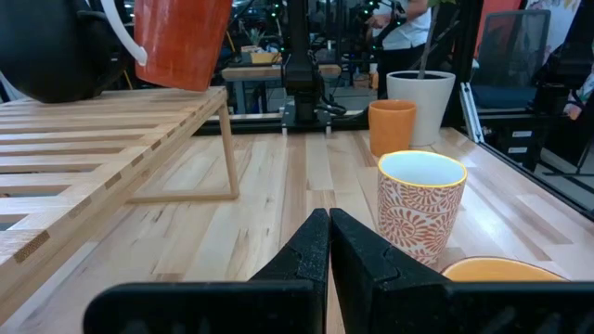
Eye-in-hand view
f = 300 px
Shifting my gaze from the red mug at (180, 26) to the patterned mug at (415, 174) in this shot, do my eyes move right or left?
right
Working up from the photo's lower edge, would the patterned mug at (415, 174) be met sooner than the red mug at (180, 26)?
yes
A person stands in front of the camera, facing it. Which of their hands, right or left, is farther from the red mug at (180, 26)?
left
